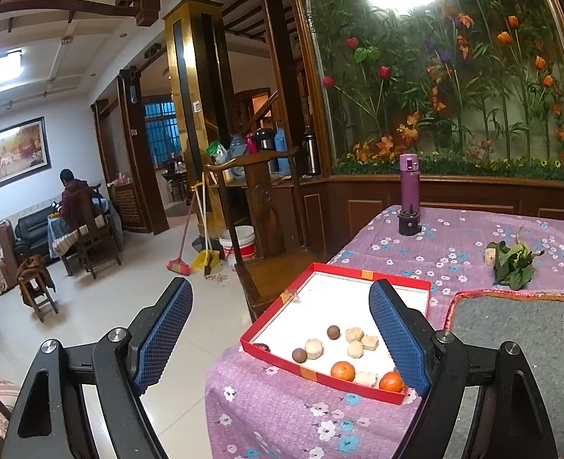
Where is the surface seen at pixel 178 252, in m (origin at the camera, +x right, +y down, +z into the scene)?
(-1.198, 0.276, 2.879)

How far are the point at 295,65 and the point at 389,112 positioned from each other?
2.657 ft

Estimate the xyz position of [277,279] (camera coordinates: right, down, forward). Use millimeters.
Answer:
(-20, 222, 1144)

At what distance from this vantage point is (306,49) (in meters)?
1.453

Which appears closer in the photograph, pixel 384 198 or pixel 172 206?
pixel 384 198

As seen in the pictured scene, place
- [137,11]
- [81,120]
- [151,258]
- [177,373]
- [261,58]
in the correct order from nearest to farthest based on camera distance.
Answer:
[177,373] → [137,11] → [151,258] → [81,120] → [261,58]

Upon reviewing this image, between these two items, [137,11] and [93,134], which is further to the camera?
[93,134]

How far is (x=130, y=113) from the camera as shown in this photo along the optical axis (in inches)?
121.95

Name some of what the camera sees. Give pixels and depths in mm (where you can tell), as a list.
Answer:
- grey mat [527, 347]
- purple flowered cloth [310, 429]: 257 mm
- purple bottle [409, 180]: 732 mm
- black lid [409, 222]: 701 mm
- white floor [187, 344]: 1456 mm
- wooden chair [261, 211]: 1291 mm

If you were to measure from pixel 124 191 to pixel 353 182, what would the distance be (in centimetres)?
370.5

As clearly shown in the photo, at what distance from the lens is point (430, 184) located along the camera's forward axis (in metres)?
1.365

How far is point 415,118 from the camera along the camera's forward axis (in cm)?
132.2

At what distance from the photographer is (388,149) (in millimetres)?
1471

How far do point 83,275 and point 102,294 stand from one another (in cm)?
82.7

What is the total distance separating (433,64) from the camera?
111.8 centimetres

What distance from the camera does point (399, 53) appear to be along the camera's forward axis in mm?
1201

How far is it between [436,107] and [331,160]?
2.622 ft

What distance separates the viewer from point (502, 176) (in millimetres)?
1117
